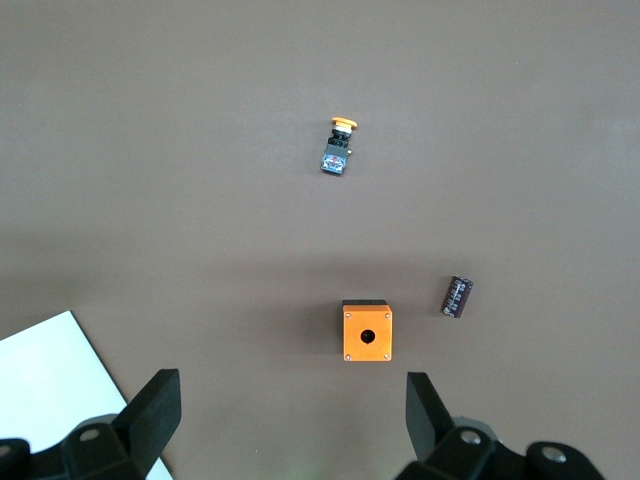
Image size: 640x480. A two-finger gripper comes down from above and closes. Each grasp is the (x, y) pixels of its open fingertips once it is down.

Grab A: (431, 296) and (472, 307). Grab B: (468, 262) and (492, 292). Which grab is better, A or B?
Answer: A

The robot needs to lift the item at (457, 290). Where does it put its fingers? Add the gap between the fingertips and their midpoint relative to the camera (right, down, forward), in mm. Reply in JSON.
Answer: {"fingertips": [[444, 278], [465, 309]], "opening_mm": 64, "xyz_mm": [214, 85, 623]}

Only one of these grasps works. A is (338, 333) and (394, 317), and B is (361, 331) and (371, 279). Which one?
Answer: A

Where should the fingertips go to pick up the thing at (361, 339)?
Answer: [[337, 329], [394, 328]]

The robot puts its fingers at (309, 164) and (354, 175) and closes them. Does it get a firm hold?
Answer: Yes

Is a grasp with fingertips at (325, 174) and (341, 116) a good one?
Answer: Yes

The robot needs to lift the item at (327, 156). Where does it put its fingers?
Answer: [[321, 142], [354, 151]]

